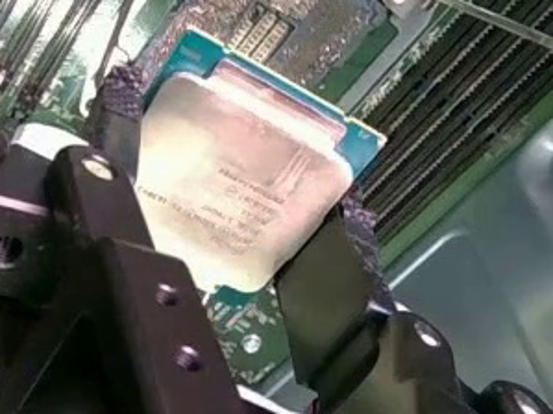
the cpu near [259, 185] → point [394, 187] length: 11.3 centimetres.
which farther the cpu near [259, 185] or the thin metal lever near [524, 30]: The thin metal lever.
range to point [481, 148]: 24.2 centimetres.
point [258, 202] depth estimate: 14.8 centimetres.
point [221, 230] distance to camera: 15.1 centimetres.
